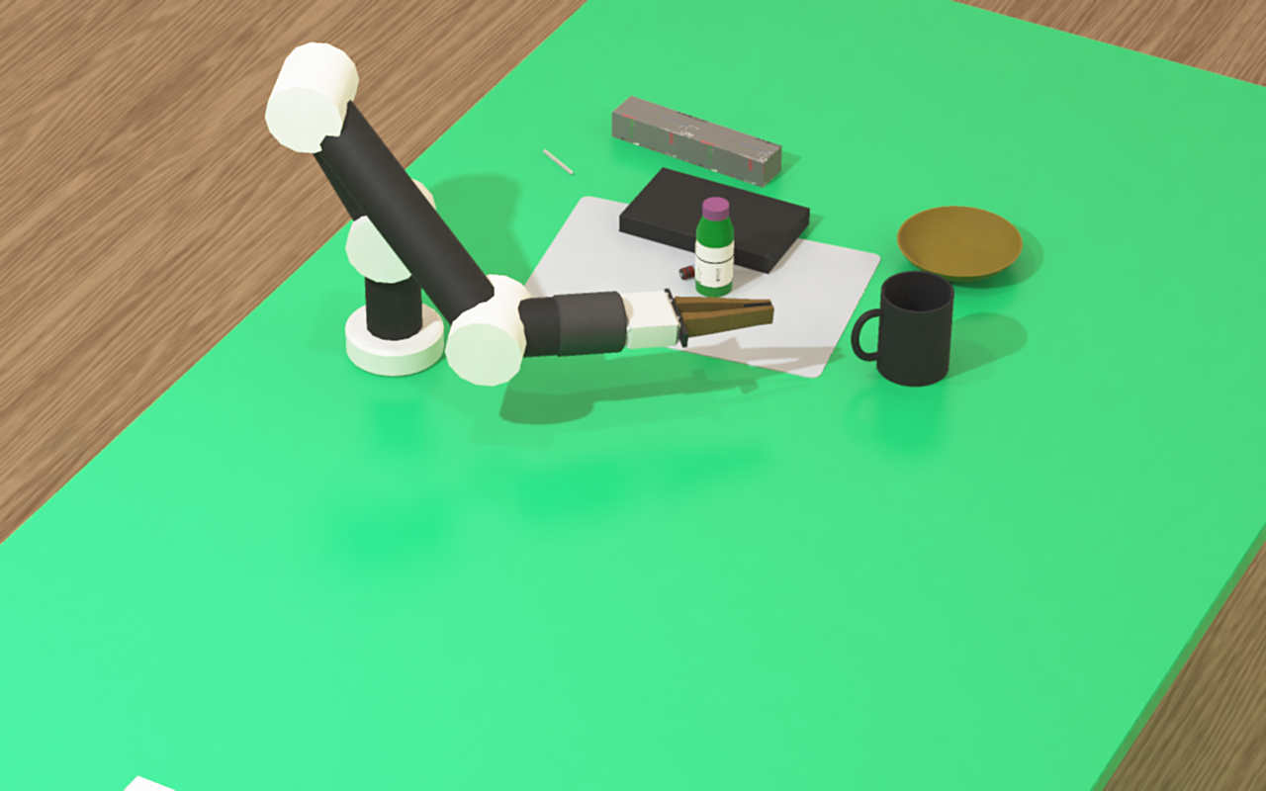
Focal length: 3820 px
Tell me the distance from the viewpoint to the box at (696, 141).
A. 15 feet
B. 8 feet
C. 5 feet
A.
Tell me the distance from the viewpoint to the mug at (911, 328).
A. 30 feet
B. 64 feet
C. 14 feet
C.
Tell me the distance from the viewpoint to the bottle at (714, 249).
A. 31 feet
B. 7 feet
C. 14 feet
C.
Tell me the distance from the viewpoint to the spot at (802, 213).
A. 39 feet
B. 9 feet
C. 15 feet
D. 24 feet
C.
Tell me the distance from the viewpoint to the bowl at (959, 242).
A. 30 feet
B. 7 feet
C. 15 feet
C.
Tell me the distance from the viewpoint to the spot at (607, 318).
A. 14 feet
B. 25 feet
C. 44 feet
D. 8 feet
A.
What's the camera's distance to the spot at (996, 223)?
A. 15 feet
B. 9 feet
A.
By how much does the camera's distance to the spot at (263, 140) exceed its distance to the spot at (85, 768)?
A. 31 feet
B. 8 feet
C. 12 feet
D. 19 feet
B.
